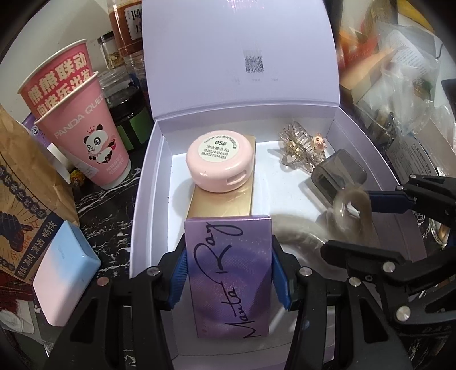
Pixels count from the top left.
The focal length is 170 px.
(1) Give the pink round compact's coordinates in the camera frame, in m, with axes x right, y down, z forward.
Solution: (-0.005, -0.024, 0.117)
